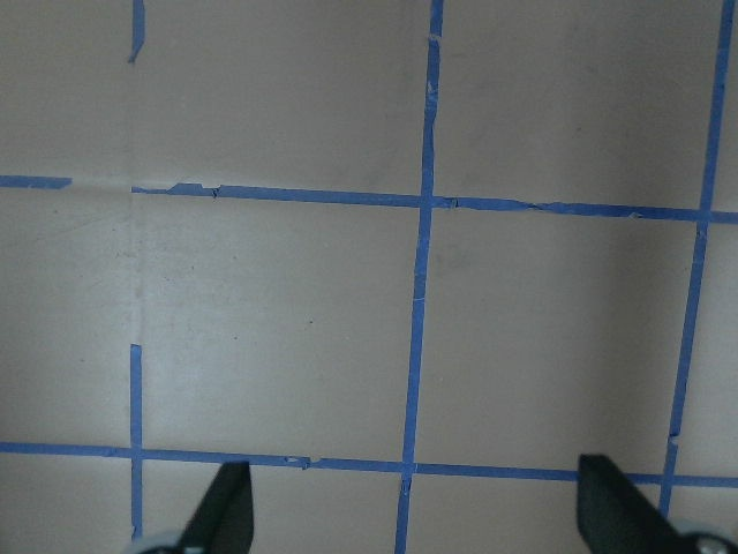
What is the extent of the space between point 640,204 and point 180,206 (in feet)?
1.29

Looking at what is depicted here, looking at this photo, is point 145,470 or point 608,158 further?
point 145,470

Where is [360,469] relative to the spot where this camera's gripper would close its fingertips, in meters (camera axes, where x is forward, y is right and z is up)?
(0.331, -0.022, -0.118)

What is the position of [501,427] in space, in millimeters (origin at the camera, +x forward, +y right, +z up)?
(485, 117, -136)

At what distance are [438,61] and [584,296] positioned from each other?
0.770ft

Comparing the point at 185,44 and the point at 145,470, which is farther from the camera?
the point at 145,470

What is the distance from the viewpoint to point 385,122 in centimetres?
44.9

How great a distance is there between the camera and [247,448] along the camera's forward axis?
48.9 cm

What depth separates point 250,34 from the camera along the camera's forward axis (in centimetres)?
43.9

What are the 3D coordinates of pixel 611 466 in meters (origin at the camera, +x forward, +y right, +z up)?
(0.136, 0.061, -0.048)

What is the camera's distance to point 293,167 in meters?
0.45

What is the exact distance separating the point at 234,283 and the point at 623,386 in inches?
14.03

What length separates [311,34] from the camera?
1.440 feet

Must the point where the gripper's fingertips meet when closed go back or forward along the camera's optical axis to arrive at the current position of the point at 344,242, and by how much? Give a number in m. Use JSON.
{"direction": "forward", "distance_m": 0.303}

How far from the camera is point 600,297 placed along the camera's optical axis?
468mm

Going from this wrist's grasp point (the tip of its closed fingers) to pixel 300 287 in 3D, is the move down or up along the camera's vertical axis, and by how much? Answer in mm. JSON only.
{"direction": "up", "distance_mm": 48}

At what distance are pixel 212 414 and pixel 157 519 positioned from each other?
11.7 centimetres

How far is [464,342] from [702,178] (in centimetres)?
24.5

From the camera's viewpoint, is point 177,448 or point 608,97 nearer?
point 608,97

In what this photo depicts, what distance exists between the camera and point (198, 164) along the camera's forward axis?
454mm

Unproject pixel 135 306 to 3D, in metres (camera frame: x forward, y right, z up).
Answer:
(0.471, -0.207, -0.026)

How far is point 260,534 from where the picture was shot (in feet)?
1.64

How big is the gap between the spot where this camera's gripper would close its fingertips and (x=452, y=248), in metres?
0.32

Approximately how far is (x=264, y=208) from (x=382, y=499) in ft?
0.93

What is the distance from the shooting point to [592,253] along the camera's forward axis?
463 millimetres
